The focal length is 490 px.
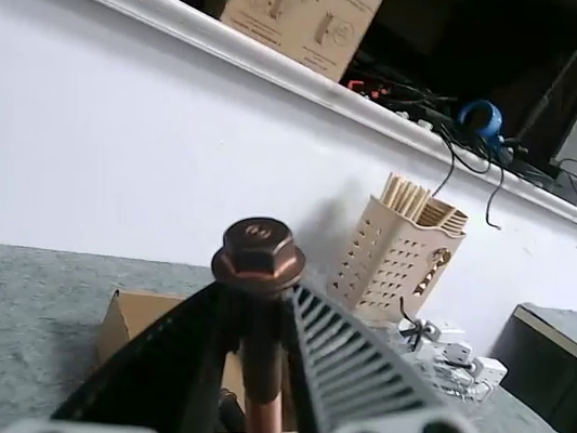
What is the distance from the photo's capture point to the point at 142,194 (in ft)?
1.675

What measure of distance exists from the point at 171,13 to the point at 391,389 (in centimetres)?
42.6

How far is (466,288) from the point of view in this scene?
0.927 m

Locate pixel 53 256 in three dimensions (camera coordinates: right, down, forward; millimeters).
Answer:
(-227, 38, 468)

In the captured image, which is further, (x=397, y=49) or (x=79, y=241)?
(x=397, y=49)

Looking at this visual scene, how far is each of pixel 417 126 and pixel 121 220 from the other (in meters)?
0.428

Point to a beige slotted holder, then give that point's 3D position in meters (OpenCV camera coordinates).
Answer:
[393,252], at (0.136, 0.047, 0.636)

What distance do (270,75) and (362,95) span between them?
19.4cm

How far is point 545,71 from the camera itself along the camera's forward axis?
1.016 m

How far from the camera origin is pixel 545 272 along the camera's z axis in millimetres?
1088

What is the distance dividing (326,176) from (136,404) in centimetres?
58.2

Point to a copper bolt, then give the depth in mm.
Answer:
(257, 323), 121 mm

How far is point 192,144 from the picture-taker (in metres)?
0.519

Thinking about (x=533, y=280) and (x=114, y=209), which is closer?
(x=114, y=209)

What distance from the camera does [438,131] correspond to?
0.762m

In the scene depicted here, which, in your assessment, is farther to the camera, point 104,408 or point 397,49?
point 397,49

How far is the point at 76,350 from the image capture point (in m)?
0.362

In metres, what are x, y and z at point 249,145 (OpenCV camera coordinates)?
(-0.045, -0.082, 0.562)

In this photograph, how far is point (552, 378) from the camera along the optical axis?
1060 mm
